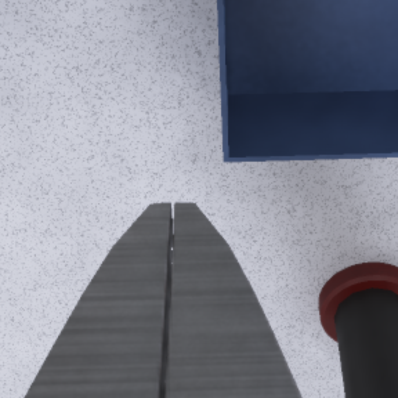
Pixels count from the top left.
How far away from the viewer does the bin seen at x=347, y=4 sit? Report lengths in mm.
Around 579 mm
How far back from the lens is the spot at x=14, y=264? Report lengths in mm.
Around 734 mm
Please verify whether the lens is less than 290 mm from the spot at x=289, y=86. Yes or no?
No
